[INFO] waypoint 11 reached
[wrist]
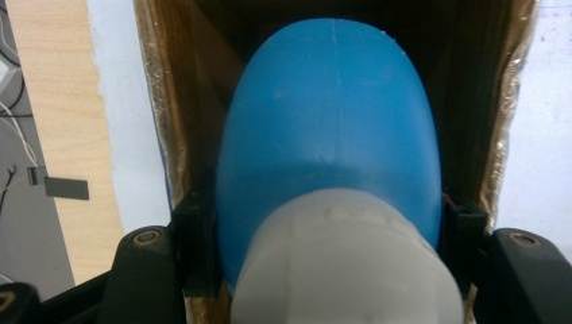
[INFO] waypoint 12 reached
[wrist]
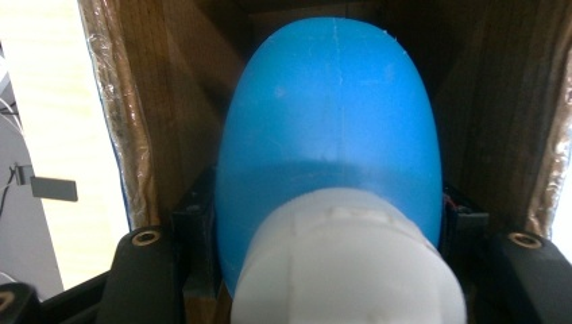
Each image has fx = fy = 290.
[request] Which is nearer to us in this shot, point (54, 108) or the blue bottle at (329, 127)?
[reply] blue bottle at (329, 127)
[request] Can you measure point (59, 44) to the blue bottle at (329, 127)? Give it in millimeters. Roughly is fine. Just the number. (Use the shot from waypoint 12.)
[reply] 274
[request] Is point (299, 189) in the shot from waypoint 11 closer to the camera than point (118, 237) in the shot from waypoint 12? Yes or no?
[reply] Yes.
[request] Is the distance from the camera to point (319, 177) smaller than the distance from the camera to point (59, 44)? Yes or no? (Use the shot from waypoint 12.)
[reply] Yes.
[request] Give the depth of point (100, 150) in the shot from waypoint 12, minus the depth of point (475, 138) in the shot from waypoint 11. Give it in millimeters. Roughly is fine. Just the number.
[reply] 169
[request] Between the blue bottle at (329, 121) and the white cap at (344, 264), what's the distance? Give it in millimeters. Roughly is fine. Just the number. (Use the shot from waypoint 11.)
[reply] 33
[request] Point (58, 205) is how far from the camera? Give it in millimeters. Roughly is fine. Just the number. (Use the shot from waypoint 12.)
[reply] 289
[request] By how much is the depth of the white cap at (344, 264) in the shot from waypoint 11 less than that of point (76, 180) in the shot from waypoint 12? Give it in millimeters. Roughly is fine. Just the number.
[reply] 226
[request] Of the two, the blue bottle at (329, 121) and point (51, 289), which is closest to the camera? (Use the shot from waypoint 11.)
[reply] blue bottle at (329, 121)
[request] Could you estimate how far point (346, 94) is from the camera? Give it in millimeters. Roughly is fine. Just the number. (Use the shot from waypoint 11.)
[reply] 72
